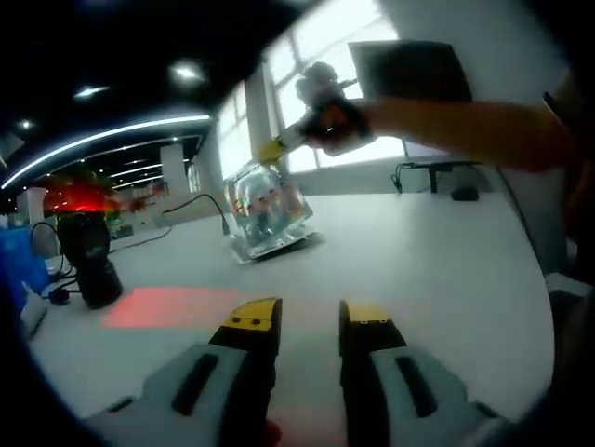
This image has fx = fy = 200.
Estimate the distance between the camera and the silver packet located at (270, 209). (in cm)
It's roughly 34.0 centimetres from the lens.
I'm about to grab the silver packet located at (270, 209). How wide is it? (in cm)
About 12.7 centimetres, judging by the image.
